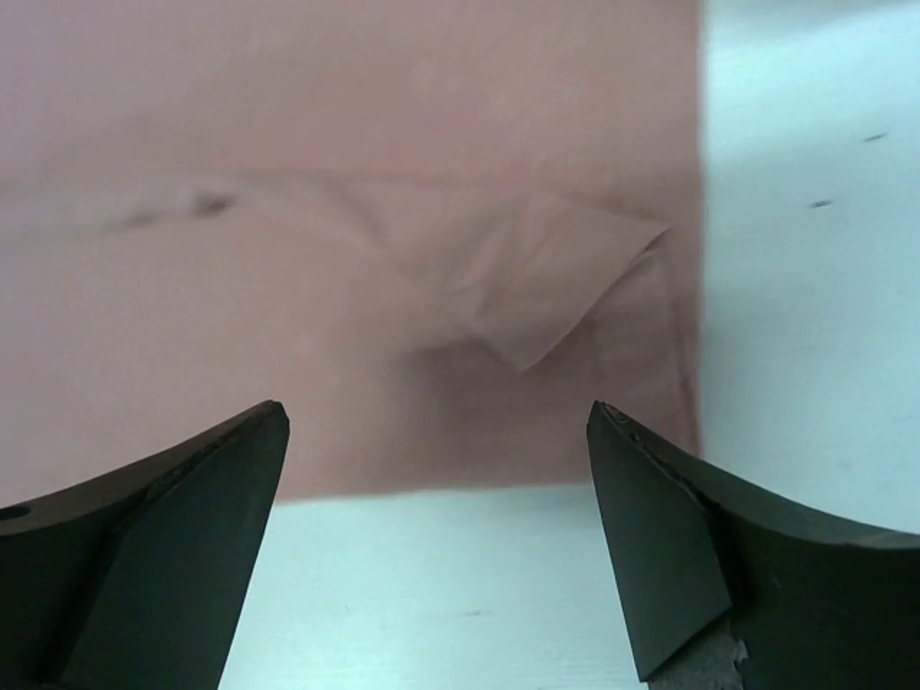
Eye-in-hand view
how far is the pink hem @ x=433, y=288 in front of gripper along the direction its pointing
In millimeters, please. about 63 millimeters
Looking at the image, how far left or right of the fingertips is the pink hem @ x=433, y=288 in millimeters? left by 4 millimeters
